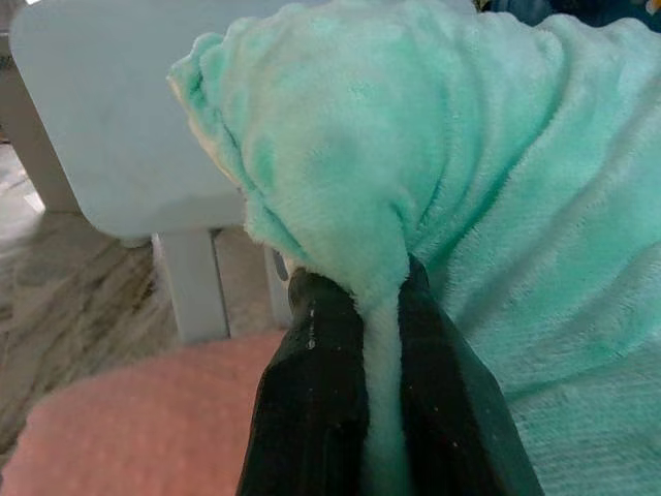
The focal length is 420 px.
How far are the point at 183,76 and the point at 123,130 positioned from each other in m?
0.253

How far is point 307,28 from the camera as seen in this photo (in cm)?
10.5

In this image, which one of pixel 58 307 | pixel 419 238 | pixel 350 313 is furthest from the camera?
pixel 58 307

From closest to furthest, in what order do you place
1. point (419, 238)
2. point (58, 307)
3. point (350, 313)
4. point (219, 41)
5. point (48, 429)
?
point (350, 313), point (419, 238), point (219, 41), point (48, 429), point (58, 307)

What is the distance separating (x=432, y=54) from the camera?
100mm

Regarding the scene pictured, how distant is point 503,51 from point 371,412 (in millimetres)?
97

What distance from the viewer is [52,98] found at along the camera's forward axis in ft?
1.066

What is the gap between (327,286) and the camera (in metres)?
0.075

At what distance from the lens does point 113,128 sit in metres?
0.340

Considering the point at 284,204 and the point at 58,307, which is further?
the point at 58,307

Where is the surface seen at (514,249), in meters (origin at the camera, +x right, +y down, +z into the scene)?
(0.041, 0.001, 0.098)

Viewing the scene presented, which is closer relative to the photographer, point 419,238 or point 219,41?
point 419,238

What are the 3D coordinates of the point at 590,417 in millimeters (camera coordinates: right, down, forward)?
(51, 34, 85)

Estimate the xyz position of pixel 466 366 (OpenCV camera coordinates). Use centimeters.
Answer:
(1.9, 1.8, 6.3)

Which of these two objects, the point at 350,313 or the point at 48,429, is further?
the point at 48,429

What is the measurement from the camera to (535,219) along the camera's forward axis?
0.328ft

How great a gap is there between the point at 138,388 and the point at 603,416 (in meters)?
0.317

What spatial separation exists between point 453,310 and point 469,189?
2.9 cm

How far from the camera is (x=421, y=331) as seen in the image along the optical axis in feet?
0.216

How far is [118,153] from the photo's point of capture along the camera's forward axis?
0.347m

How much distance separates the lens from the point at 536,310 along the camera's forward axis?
93mm

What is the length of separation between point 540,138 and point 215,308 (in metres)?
0.359

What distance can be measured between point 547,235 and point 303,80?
0.066 metres
